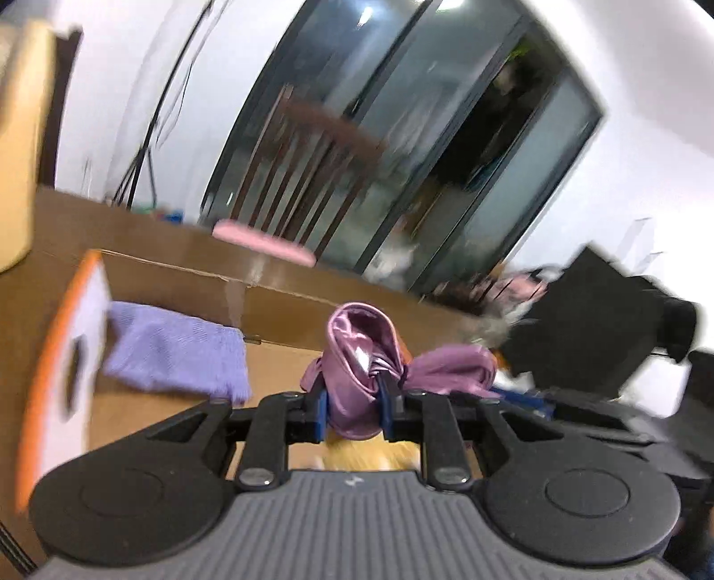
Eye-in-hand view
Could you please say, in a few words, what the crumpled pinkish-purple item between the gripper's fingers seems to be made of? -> Soft fabric
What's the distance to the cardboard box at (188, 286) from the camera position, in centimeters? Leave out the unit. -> 29
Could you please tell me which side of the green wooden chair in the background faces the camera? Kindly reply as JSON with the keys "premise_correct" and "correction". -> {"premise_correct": false, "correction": "The wooden chair in the background is reddish-brown, not green."}
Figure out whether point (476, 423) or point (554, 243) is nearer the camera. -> point (476, 423)
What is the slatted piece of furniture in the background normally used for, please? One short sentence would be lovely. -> It is normally used for sitting on.
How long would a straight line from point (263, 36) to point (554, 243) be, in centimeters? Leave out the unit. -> 260
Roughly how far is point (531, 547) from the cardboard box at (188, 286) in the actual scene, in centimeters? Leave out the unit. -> 32
